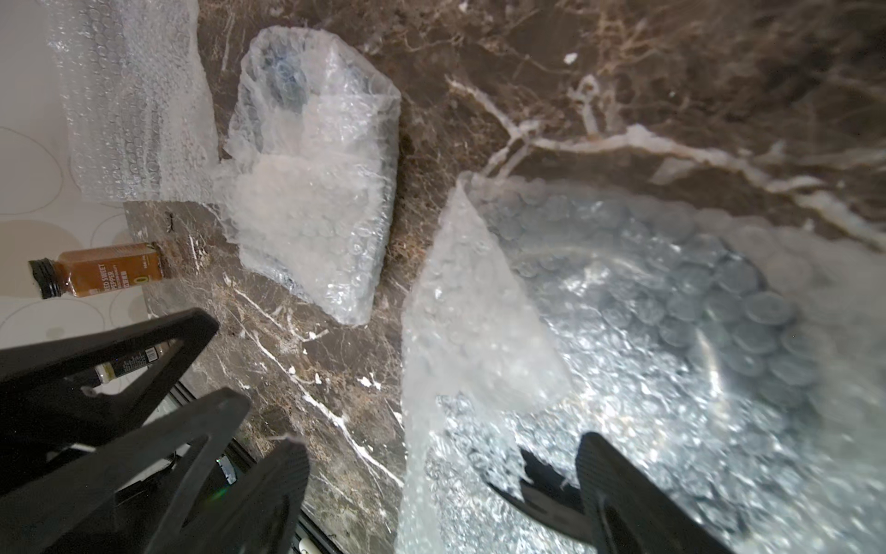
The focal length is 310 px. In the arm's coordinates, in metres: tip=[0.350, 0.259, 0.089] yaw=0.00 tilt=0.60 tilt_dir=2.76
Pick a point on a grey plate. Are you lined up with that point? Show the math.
Grey plate: pixel (672, 336)
Going straight down, the gripper lands at: (525, 346)
Error right in the picture ≈ 0.056 m
Error up in the picture ≈ 0.026 m
Picture right, in the arm's axes = (cos(yaw), sin(yaw)) = (cos(0.00), sin(0.00)) = (1.000, 0.000)
Picture up, in the arm's axes = (-sin(yaw), cos(yaw)) = (0.000, 1.000)
Move = error right × picture right + error up × picture up = 0.056 × (1.000, 0.000) + 0.026 × (0.000, 1.000) = (0.056, 0.026) m
Target = tip + move = (0.350, 0.259) + (0.056, 0.026) = (0.406, 0.285) m
Length of the move = √(0.056² + 0.026²) = 0.062 m
Lined up (within 0.02 m)? 0.062 ≥ 0.02, so no
